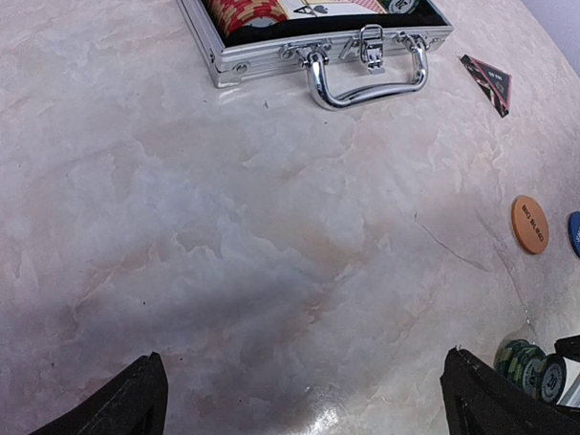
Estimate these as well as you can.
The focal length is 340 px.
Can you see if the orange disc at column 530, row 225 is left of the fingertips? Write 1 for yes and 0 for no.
0

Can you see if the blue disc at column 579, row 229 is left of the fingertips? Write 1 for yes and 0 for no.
0

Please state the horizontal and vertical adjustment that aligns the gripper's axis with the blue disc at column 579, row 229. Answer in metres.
right: 0.273 metres, down: 0.041 metres

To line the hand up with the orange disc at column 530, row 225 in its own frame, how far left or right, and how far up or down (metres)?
right: 0.186 metres, down: 0.025 metres

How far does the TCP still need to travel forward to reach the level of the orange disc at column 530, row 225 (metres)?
about 0.135 metres

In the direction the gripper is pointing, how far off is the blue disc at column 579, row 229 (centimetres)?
about 15.2 centimetres

